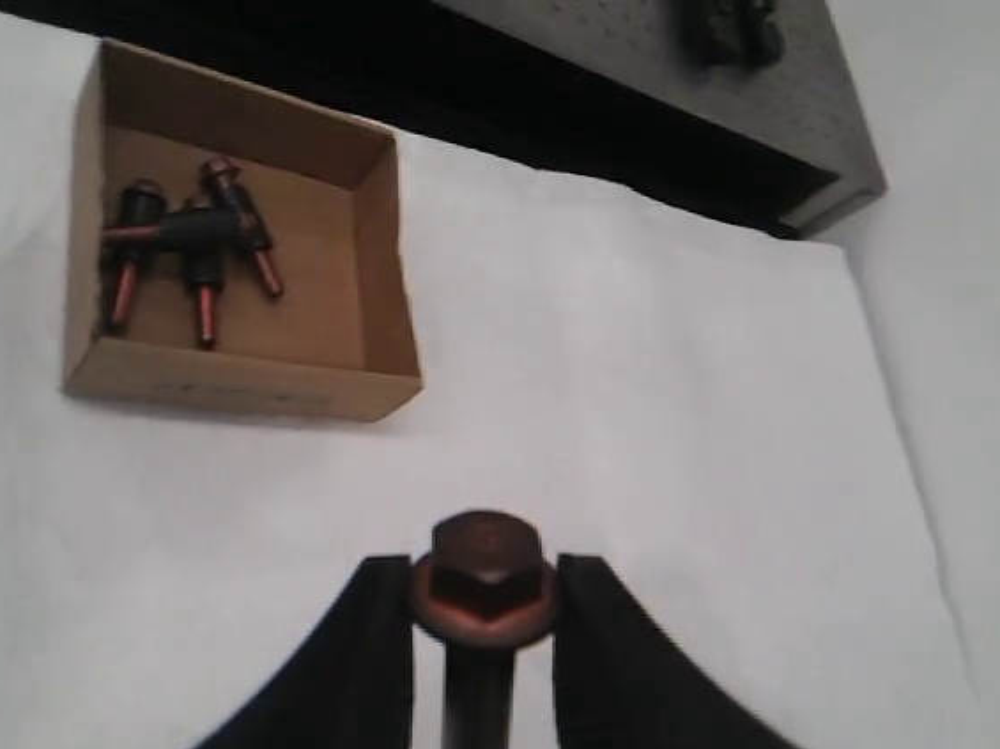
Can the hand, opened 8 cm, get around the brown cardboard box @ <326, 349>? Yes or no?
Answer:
no
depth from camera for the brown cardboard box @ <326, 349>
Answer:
Maybe 44.3 cm.
